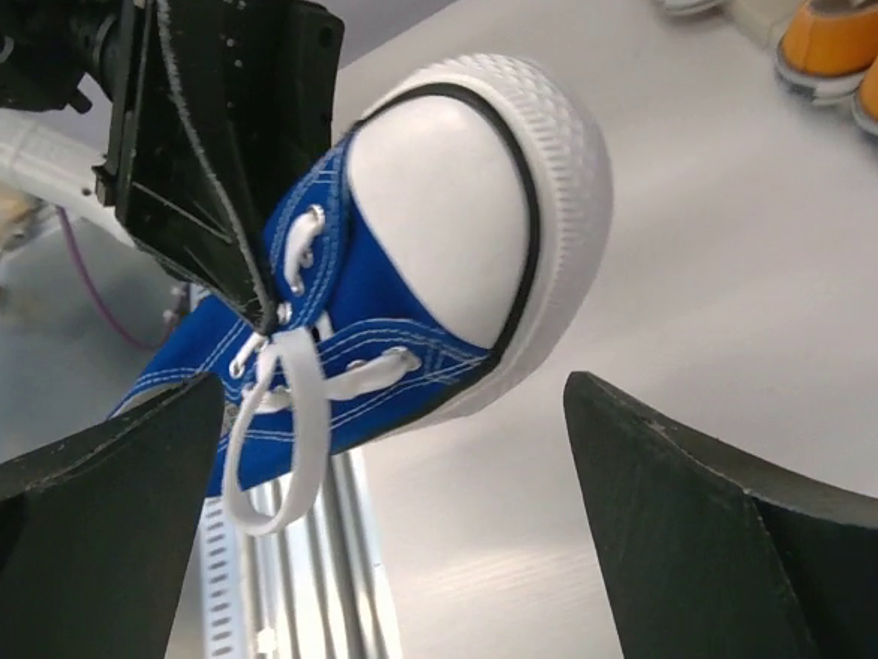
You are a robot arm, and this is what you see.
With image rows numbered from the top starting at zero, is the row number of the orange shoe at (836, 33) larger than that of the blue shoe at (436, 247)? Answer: No
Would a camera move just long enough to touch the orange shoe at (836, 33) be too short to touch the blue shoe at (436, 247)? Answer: No
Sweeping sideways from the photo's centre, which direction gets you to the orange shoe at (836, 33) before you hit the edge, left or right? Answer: Right
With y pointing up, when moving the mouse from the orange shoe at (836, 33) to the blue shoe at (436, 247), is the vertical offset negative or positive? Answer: Negative
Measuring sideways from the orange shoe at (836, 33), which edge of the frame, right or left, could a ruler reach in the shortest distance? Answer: Right
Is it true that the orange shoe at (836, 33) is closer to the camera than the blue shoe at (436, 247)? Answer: No
